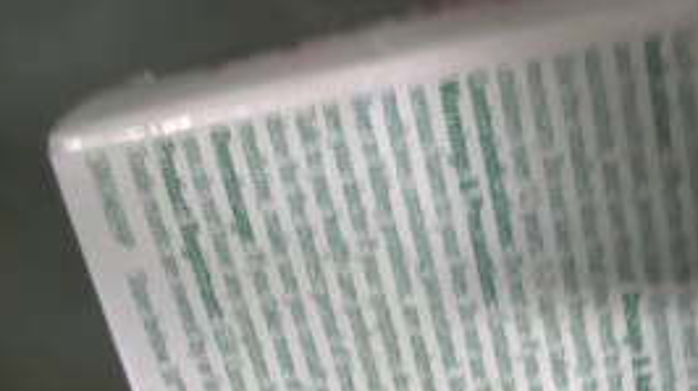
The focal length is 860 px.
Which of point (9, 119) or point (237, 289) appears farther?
point (9, 119)

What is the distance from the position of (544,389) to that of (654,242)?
1.6cm

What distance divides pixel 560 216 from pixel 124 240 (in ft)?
0.114

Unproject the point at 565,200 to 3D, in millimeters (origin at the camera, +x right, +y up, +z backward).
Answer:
(17, 0, -65)

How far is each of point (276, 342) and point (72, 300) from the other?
0.119 feet

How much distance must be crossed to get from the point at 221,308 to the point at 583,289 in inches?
1.17

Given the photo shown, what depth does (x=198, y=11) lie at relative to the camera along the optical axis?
0.088m

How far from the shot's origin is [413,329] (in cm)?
7.0

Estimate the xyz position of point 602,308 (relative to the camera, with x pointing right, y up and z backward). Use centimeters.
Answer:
(2.1, -0.9, -6.7)

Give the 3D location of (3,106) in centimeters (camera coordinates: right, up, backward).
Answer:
(-3.5, 0.9, -9.4)

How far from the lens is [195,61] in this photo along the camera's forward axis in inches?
3.51

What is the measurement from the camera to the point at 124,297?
0.072m

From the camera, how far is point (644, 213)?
6.4 centimetres

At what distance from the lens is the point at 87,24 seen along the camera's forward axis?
9.0 cm

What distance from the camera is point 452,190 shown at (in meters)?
0.066

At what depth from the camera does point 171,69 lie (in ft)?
0.295

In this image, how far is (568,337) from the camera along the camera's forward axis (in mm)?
68

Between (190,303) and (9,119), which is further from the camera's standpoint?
(9,119)

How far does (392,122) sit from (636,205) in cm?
2.0
